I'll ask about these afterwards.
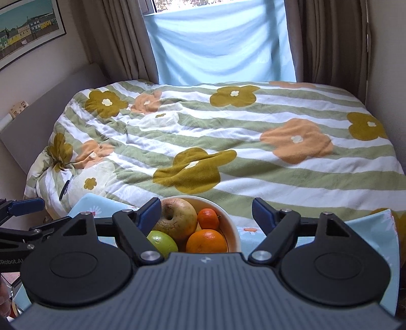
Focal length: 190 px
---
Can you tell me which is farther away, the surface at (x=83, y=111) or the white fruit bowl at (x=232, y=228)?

surface at (x=83, y=111)

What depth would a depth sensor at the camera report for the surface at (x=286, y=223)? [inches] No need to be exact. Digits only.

3

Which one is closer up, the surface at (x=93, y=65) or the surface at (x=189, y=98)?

surface at (x=189, y=98)

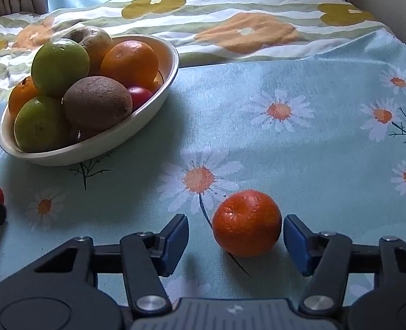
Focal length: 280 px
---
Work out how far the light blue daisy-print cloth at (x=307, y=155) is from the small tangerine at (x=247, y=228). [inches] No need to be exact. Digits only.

4

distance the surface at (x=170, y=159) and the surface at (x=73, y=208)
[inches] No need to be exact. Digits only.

3

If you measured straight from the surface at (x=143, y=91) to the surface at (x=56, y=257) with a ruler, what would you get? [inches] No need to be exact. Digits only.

7

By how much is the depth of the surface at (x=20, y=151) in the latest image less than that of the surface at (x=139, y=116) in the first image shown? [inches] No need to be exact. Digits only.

35

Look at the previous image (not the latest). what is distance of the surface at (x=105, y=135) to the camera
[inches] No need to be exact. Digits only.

39

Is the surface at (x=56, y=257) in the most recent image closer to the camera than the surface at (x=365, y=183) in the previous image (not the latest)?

yes

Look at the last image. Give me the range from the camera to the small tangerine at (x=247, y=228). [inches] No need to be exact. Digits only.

6

